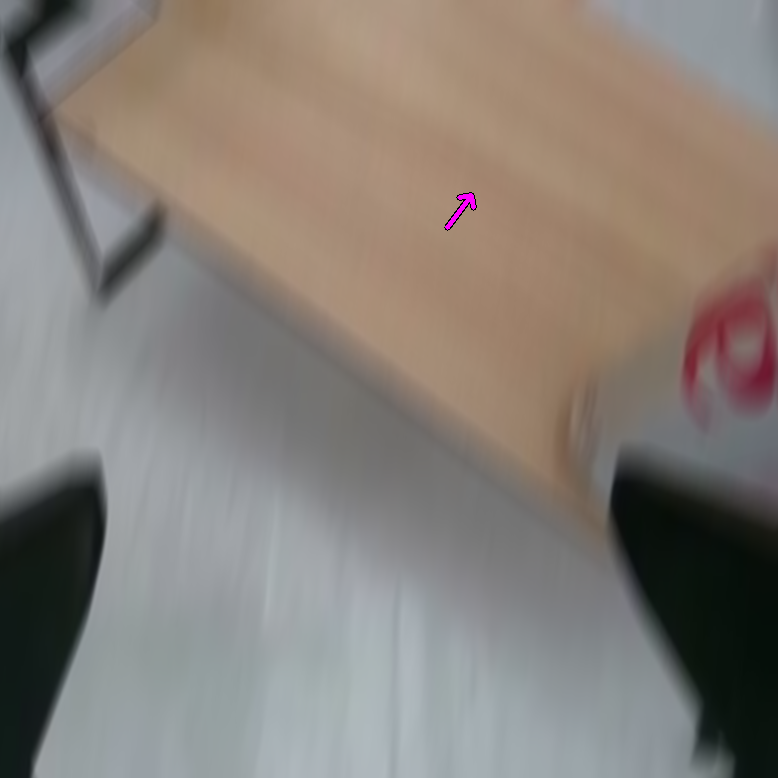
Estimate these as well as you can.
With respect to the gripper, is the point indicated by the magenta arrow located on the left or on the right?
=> right
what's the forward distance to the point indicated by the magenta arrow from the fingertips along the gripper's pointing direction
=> 18.5 centimetres
